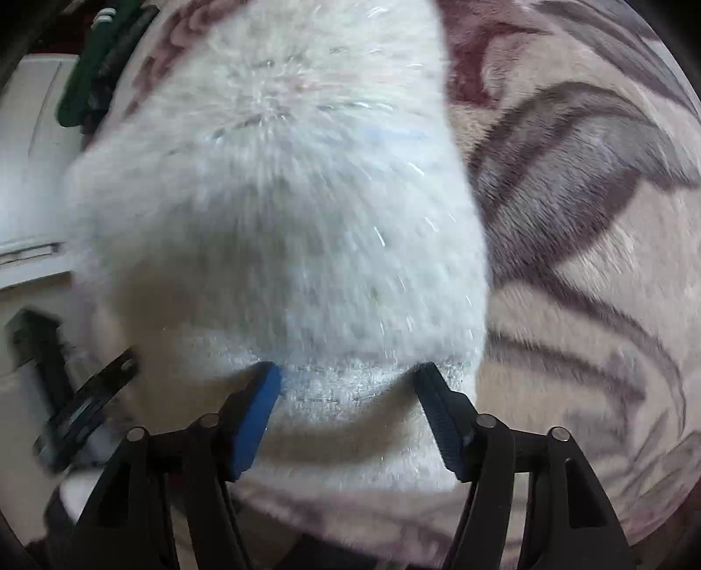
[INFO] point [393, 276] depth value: 11.2 cm.
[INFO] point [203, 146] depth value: 10.3 cm.
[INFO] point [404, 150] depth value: 10.6 cm.
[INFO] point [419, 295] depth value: 11.4 cm.
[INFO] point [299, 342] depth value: 11.4 cm.
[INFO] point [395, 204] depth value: 10.8 cm.
